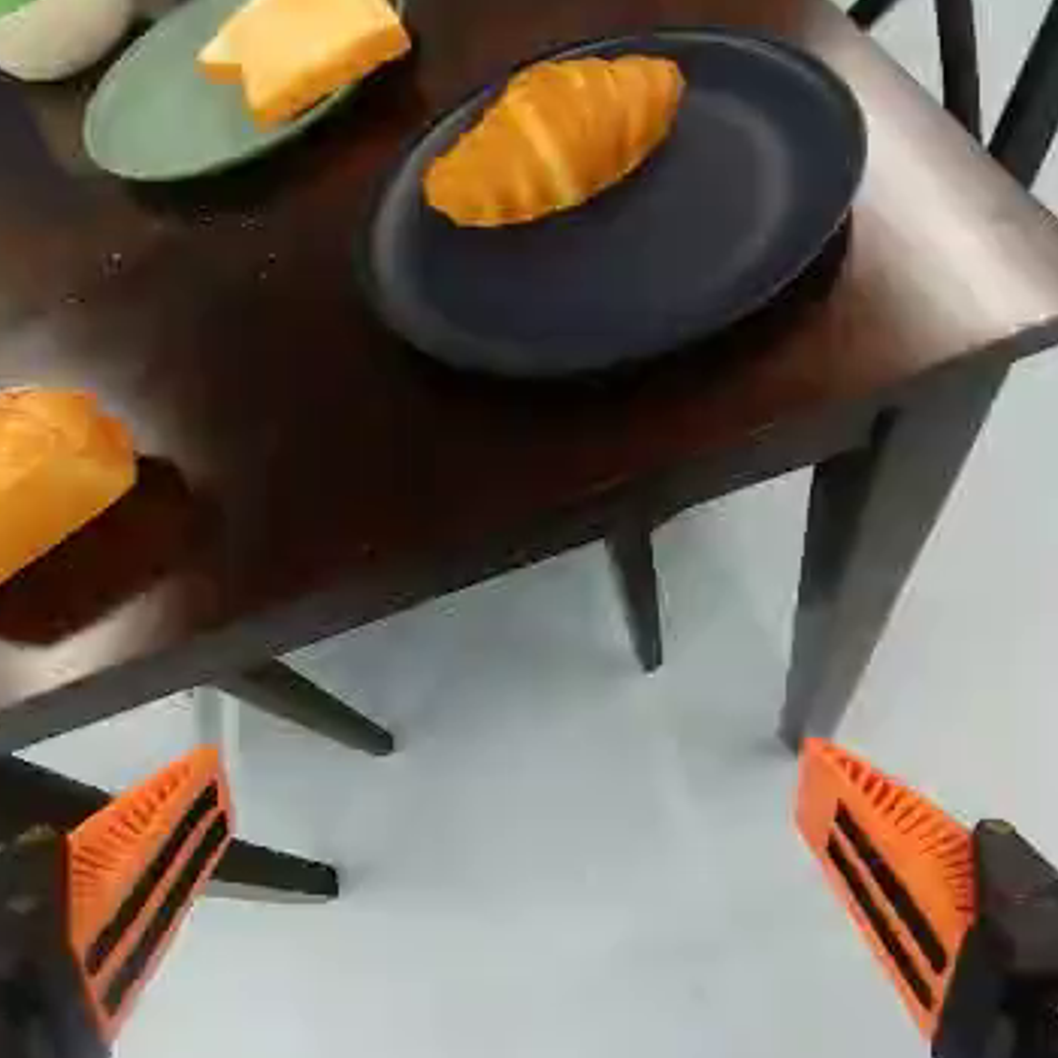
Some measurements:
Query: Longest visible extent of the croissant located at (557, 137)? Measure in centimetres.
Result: 12 cm
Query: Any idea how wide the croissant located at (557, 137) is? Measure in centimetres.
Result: 7 cm
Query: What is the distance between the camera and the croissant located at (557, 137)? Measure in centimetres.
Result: 36 cm
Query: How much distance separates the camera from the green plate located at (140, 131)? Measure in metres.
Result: 0.53 m
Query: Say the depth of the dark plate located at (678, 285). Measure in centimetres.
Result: 33 cm
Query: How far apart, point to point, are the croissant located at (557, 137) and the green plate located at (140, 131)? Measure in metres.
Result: 0.37 m
